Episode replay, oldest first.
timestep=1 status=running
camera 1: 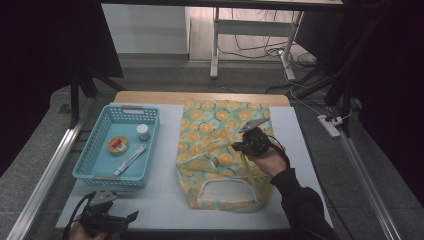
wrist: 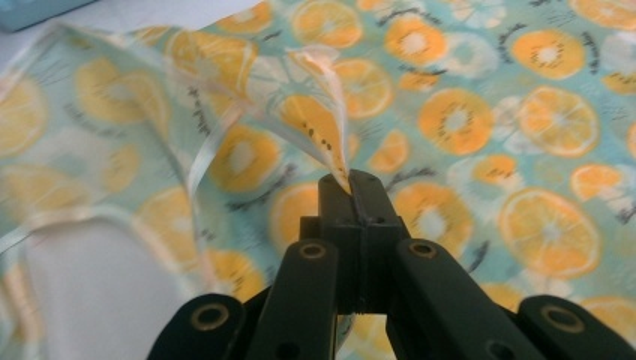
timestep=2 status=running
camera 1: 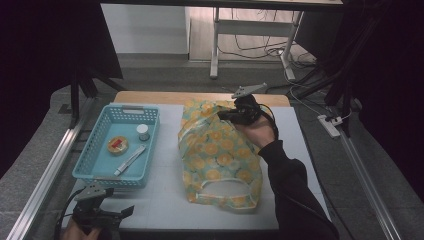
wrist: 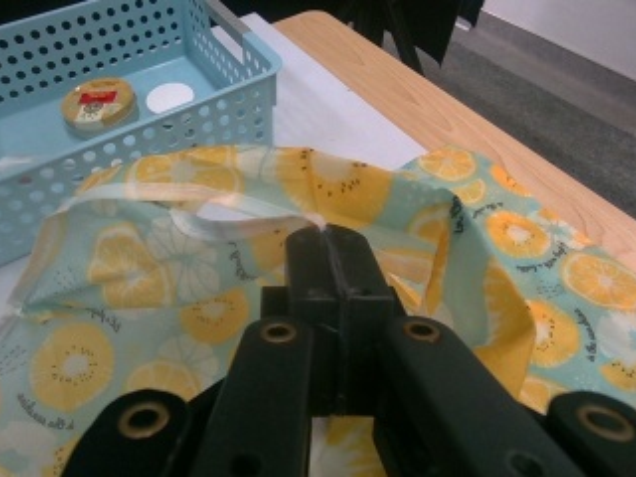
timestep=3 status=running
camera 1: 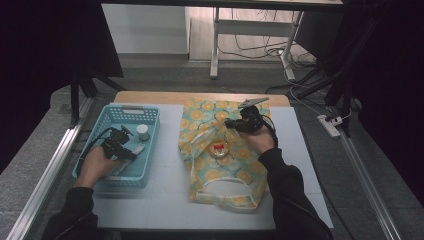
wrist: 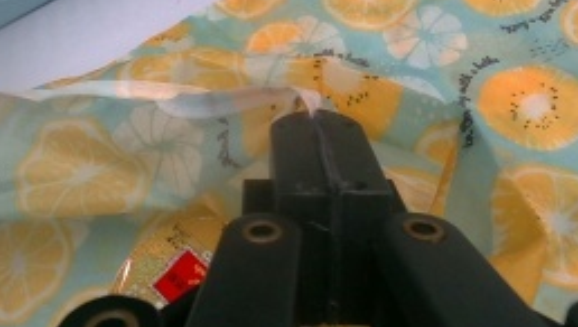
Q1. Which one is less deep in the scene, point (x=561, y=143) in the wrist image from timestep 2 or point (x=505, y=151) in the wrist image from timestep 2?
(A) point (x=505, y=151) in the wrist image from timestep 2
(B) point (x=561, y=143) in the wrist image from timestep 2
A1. (A)

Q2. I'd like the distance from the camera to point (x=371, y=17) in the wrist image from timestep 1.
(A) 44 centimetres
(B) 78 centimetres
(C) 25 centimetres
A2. (C)

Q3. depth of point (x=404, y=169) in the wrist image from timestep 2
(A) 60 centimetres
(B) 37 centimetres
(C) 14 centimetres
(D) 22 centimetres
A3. (B)

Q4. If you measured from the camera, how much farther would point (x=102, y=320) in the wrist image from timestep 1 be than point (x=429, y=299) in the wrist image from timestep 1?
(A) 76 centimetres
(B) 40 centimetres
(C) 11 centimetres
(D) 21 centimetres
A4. (C)

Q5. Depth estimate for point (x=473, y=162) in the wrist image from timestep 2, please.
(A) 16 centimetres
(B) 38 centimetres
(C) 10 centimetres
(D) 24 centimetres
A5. (B)

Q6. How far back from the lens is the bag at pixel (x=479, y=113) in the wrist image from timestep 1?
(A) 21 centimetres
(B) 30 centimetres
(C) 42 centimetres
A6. (A)

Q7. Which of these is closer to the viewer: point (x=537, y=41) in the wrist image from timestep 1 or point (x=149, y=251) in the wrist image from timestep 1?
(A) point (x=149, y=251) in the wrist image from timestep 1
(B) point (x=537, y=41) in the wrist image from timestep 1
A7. (A)

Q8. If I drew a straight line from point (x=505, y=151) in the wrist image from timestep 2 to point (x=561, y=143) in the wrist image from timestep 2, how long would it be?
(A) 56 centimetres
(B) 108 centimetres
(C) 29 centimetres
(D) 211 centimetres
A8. (B)

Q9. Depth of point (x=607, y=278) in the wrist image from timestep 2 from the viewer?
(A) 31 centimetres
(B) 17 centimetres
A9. (A)

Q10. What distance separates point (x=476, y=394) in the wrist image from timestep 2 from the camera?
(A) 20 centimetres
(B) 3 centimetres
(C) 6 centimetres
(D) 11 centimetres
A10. (C)

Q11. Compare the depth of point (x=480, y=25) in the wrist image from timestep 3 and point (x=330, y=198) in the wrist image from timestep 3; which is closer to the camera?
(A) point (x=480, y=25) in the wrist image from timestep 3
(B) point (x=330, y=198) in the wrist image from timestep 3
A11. (B)

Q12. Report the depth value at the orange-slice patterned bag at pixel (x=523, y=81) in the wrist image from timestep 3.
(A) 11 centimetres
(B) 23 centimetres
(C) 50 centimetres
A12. (B)

